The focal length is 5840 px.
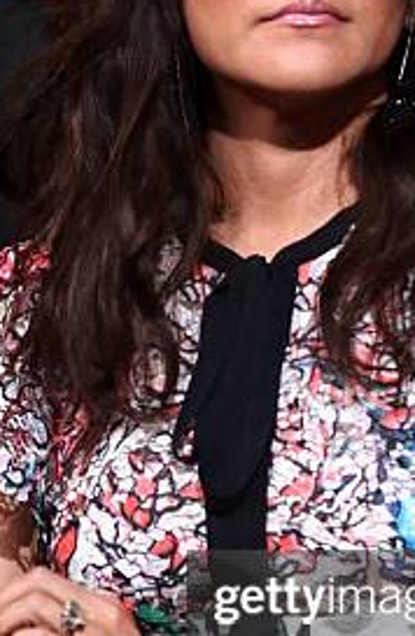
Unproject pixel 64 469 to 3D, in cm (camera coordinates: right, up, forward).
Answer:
(-14, -15, 578)

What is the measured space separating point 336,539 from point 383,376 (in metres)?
0.19

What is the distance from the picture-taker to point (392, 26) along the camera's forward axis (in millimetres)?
5782

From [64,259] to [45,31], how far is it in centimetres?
42

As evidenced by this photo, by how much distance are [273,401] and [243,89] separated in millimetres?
443

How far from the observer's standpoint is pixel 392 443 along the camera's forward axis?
547cm

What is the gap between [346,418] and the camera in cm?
551

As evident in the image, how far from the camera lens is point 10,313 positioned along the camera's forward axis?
607 centimetres

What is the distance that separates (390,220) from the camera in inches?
224

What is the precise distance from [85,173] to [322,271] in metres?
0.47

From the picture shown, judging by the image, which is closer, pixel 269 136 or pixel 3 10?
pixel 269 136

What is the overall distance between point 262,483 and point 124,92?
0.77 m

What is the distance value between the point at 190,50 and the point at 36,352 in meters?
0.40

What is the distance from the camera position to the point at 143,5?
6.09 m

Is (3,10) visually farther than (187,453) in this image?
Yes

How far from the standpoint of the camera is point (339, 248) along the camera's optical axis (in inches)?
226

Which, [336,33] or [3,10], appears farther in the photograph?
[3,10]

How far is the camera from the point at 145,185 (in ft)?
19.8

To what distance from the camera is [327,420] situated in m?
5.52

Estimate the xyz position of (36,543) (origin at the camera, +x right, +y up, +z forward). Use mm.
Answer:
(-174, -229, 5931)

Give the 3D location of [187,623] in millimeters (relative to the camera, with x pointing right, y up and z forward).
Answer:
(-19, -286, 5467)
